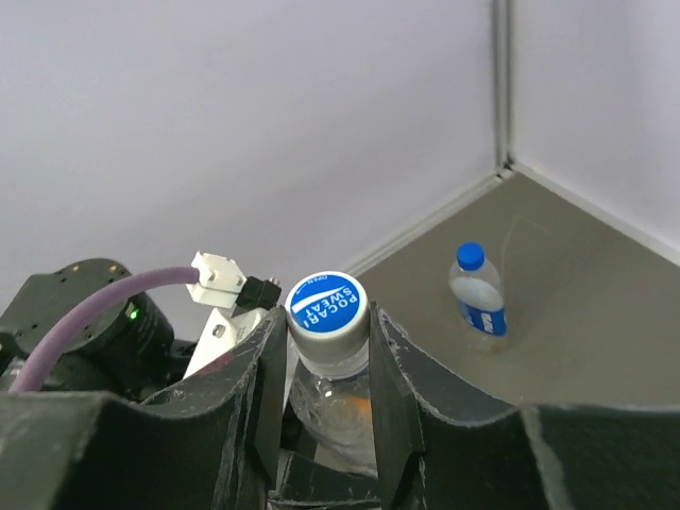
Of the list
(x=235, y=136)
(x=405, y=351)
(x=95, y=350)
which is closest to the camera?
(x=405, y=351)

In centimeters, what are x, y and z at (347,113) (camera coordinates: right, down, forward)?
(1.3, -23.7, 67.8)

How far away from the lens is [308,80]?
2.016 feet

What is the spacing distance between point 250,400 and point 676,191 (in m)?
0.753

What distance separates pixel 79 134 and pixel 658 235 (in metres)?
0.869

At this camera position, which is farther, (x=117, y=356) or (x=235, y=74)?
(x=235, y=74)

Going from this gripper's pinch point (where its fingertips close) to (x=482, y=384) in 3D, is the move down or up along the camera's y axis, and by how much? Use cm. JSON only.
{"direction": "down", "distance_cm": 16.5}

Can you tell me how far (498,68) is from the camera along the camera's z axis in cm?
75.3

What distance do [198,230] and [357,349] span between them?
624 millimetres

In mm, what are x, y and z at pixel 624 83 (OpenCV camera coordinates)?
(407, -251, 589)

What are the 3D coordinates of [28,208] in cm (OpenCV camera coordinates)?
(-41.0, -6.5, 54.1)

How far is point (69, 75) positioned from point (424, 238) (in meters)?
0.614

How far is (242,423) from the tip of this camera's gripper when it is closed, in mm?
109

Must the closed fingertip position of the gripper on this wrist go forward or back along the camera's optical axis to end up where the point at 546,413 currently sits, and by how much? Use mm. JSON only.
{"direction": "back", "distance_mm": 115}

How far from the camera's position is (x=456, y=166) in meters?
0.871

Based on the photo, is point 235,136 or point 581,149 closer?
point 235,136

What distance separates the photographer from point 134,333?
0.679 feet

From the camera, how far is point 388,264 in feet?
2.640

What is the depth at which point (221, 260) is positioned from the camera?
177 millimetres

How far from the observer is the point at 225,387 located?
0.253ft

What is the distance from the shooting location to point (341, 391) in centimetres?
15.7

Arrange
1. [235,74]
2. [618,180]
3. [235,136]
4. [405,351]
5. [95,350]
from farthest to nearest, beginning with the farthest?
[618,180] → [235,136] → [235,74] → [95,350] → [405,351]

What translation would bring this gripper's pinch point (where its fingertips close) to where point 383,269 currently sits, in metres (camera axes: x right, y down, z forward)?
(0.086, 0.001, 0.651)

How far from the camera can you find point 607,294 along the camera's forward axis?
2.099 ft

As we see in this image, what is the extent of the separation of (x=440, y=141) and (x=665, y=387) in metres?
0.532

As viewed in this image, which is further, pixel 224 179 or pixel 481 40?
pixel 481 40

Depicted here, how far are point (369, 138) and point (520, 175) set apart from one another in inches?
13.55
